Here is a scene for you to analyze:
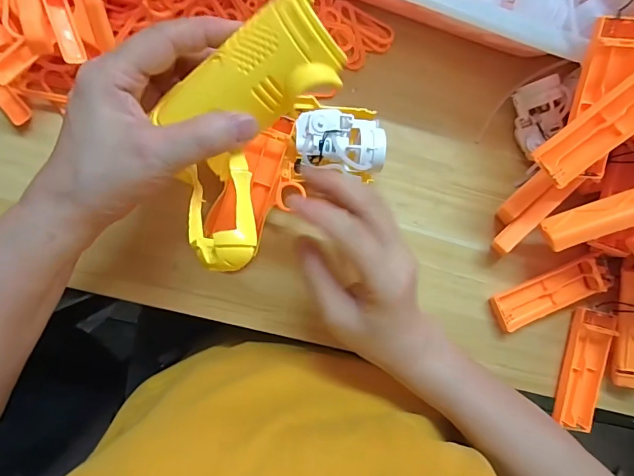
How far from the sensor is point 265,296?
1.167 feet

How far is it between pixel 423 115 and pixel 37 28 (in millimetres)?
290

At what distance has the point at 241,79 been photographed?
22.8 centimetres

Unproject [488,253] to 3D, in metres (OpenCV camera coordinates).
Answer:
(0.156, 0.014, 0.375)

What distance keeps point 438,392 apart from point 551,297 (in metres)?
0.158

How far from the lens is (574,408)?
0.372 m

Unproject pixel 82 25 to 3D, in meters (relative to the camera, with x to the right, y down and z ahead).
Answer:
(-0.159, -0.145, 0.307)

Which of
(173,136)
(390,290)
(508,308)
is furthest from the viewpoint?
(508,308)

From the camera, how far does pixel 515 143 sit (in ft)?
1.216

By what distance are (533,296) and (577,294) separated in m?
0.045

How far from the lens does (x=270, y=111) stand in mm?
236

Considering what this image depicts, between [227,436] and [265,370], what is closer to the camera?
[227,436]

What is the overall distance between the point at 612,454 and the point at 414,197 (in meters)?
1.277

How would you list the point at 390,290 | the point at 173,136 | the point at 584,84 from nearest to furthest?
the point at 173,136, the point at 390,290, the point at 584,84

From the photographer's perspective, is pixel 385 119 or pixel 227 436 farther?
pixel 385 119

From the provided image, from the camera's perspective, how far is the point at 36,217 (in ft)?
0.756

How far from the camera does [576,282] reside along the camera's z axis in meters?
0.376

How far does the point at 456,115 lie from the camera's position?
0.376 metres

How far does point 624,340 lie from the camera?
0.357 meters

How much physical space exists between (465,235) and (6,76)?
0.361 meters

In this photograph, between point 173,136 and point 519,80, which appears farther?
point 519,80

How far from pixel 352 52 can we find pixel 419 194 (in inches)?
5.17

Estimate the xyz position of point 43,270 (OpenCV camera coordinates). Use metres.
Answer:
(-0.145, 0.017, 0.242)
